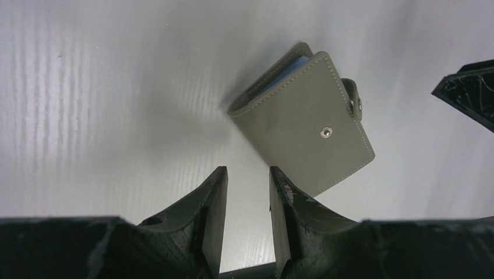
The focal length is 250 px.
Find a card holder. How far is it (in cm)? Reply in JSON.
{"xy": [295, 114], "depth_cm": 17.0}
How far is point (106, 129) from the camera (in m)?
0.147
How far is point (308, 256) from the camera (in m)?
0.051
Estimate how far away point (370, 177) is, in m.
0.267
